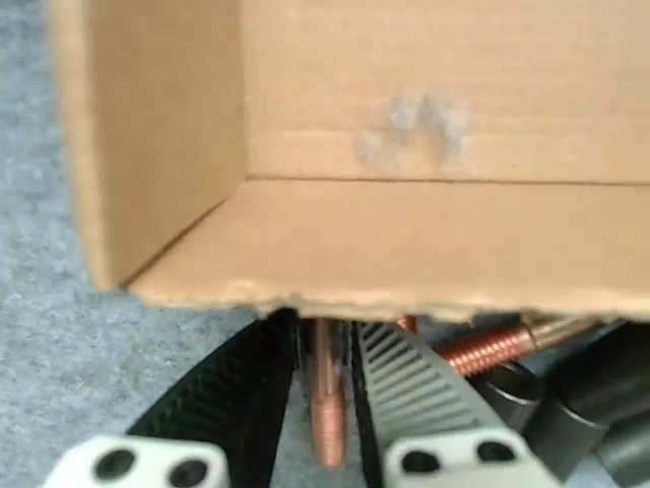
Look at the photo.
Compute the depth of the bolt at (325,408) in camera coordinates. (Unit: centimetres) 11.7 centimeters
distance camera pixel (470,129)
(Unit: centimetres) 9.6 centimeters
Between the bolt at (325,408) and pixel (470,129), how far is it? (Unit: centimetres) 7.5 centimeters
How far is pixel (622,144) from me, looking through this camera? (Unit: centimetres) 9.6 centimeters
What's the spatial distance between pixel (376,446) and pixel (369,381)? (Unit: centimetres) 1.6 centimeters
